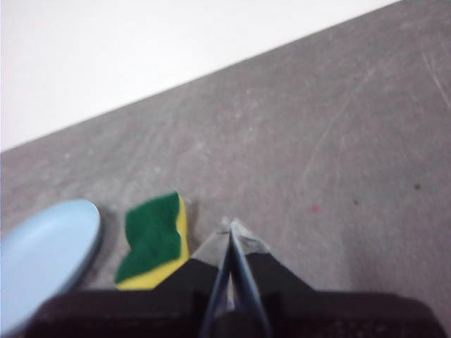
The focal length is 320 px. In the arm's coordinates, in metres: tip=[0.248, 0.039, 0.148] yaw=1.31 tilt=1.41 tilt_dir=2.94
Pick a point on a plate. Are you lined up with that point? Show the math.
Plate: pixel (46, 256)
Where the gripper would land if lowered vertically: below the image
Error right in the image ~ -0.295 m
Error up in the image ~ 0.190 m
Image right, in the arm's axes = (cos(yaw), sin(yaw)) = (cos(1.31), sin(1.31)) = (0.258, 0.966)
Image up, in the arm's axes = (-sin(yaw), cos(yaw)) = (-0.966, 0.258)
Move = error right * image right + error up * image up = -0.295 * (0.258, 0.966) + 0.190 * (-0.966, 0.258) = (-0.260, -0.236) m
Goal = tip + move = (0.248, 0.039) + (-0.260, -0.236) = (-0.012, -0.197) m
Distance to move = sqrt((-0.260)**2 + (-0.236)**2) = 0.351 m
Lined up (within 0.02 m)? 0.351 >= 0.02, so no
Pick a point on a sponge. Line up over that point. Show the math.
Sponge: pixel (153, 241)
Where the gripper would land if lowered vertically: below the image
Error right in the image ~ -0.115 m
Error up in the image ~ 0.129 m
Image right, in the arm's axes = (cos(yaw), sin(yaw)) = (cos(1.31), sin(1.31)) = (0.258, 0.966)
Image up, in the arm's axes = (-sin(yaw), cos(yaw)) = (-0.966, 0.258)
Move = error right * image right + error up * image up = -0.115 * (0.258, 0.966) + 0.129 * (-0.966, 0.258) = (-0.154, -0.078) m
Goal = tip + move = (0.248, 0.039) + (-0.154, -0.078) = (0.094, -0.039) m
Distance to move = sqrt((-0.154)**2 + (-0.078)**2) = 0.173 m
Lined up before the move (within 0.02 m)? 0.173 >= 0.02, so no
